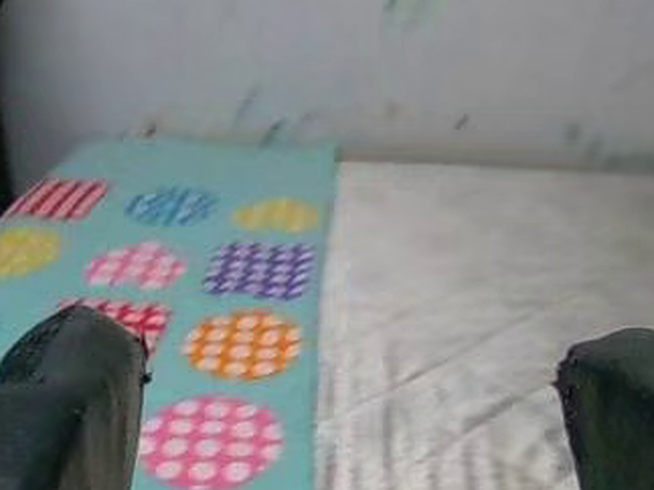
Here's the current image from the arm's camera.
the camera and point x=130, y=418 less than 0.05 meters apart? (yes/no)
No.
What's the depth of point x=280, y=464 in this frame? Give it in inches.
~27.4 inches.
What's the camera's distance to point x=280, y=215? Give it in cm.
~116.0 centimeters.
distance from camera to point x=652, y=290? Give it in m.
~1.017 meters.
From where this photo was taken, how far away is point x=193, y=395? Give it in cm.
~78.0 centimeters.
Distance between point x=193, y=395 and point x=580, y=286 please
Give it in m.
~0.506 meters.
